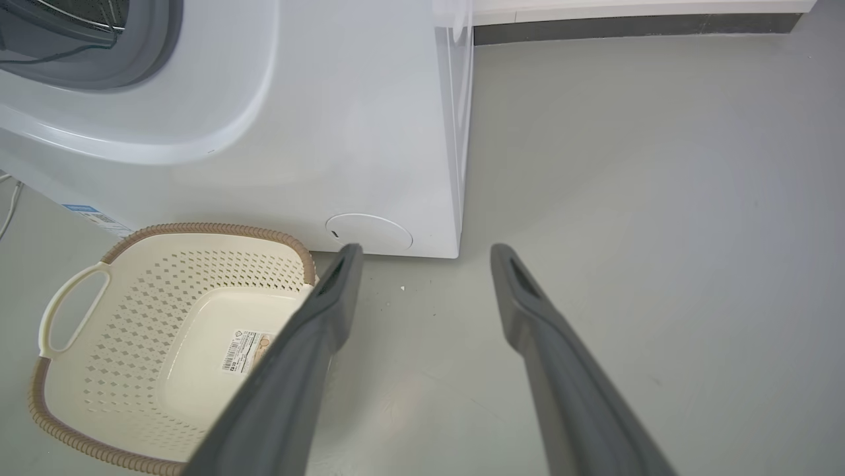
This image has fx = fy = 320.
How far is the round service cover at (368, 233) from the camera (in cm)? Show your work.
True size ~ 11.3 cm
Edges: (325, 225), (412, 242)
Size in pixels = sqrt((412 - 325)**2 + (242 - 225)**2) = 89 px
Depth = focal length * true size / size in pixels = 320 * 11.3 / 89 = 40.6 cm
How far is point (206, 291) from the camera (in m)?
0.503
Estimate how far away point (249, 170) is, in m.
0.329
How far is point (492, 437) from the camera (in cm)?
36.3
